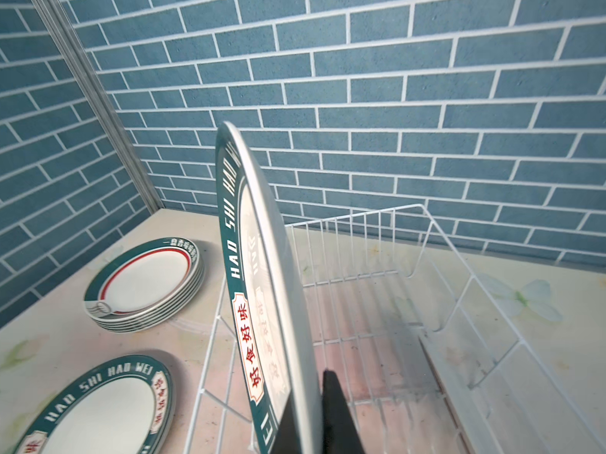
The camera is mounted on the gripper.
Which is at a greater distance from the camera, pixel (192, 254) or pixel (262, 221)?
pixel (192, 254)
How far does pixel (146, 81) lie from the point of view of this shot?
62 cm
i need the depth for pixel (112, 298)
48 cm
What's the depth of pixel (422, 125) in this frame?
44 cm
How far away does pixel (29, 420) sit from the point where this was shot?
37 cm
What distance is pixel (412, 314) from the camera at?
41 cm
